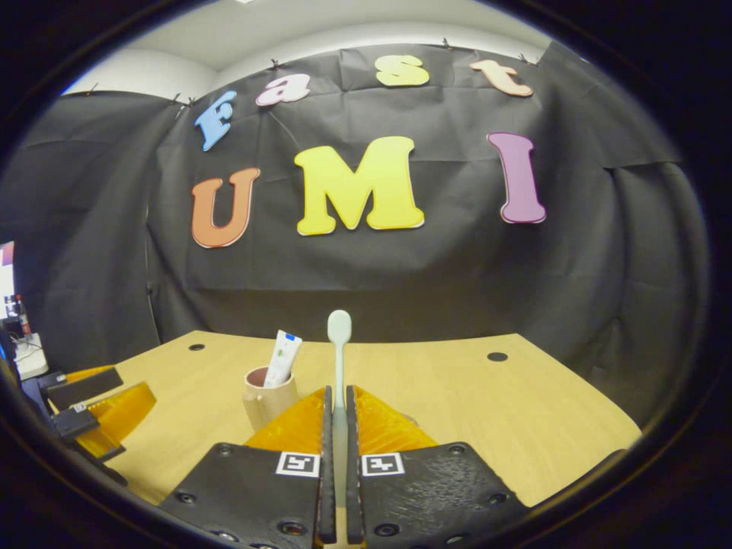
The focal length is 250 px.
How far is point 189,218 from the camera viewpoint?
0.757 metres

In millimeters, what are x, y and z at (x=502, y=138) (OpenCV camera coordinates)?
(399, -436, 507)

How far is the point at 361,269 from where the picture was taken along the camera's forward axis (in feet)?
2.142

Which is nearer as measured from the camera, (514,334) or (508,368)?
(508,368)

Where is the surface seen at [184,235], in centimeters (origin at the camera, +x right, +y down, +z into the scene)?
(-70.5, -17.9, 75.1)

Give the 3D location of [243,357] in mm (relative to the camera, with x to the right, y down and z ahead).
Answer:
(-326, 253, 562)

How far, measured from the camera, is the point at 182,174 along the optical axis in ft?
2.449

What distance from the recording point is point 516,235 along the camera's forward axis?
0.556 metres

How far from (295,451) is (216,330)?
89.0cm

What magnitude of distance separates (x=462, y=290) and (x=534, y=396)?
369 mm

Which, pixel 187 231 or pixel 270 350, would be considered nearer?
pixel 270 350

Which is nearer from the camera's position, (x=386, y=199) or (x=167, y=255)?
(x=386, y=199)

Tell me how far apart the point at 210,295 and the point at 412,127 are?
0.925 m

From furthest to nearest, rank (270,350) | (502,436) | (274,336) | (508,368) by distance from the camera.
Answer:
1. (274,336)
2. (270,350)
3. (508,368)
4. (502,436)

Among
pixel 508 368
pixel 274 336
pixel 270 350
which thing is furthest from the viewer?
pixel 274 336

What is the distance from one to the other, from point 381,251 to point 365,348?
12.08 inches

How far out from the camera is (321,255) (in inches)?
26.47

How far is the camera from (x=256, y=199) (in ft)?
2.324

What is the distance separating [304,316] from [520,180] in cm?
75.9

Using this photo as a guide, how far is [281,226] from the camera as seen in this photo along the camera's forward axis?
0.694 metres

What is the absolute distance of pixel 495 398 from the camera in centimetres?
35.2

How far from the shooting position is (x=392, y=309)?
66.3cm

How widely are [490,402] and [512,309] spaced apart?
14.20 inches
